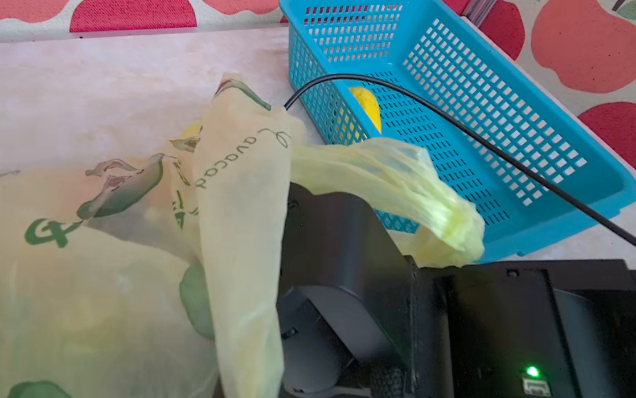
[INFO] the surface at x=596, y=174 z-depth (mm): 447
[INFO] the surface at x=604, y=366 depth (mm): 154
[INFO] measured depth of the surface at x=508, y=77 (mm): 498
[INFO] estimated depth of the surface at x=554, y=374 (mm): 150
